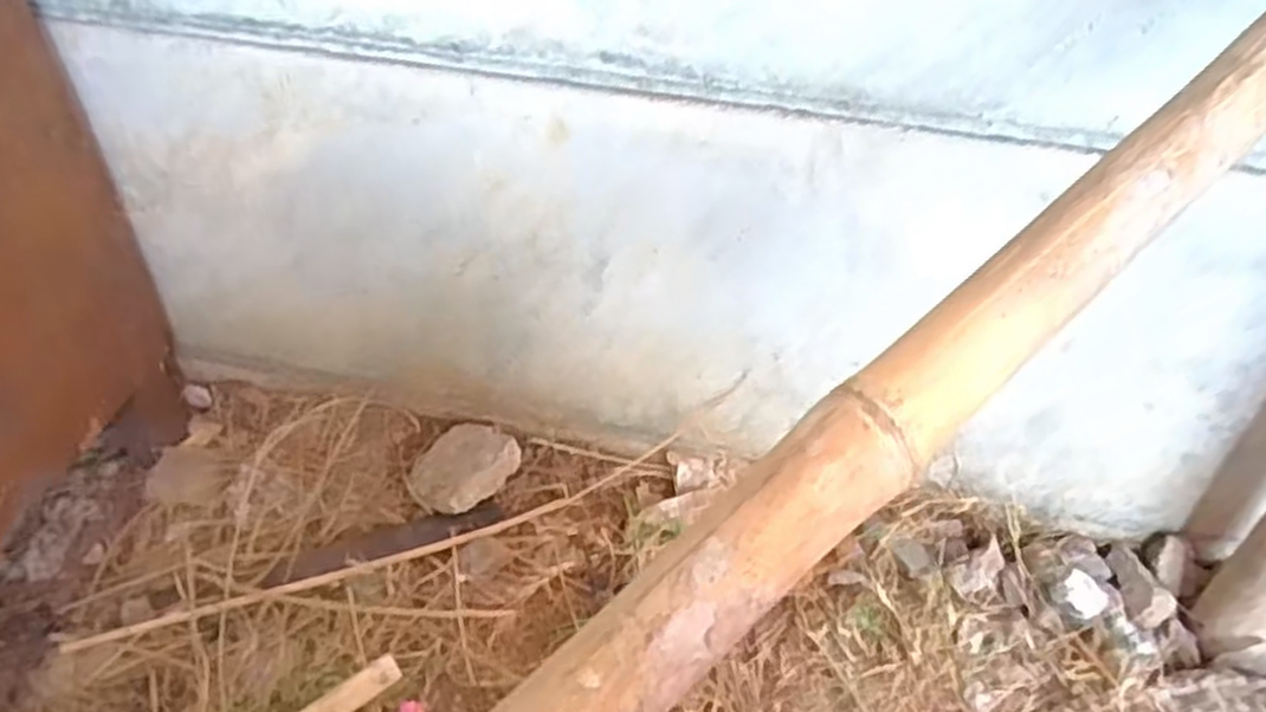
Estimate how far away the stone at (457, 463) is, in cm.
95.1
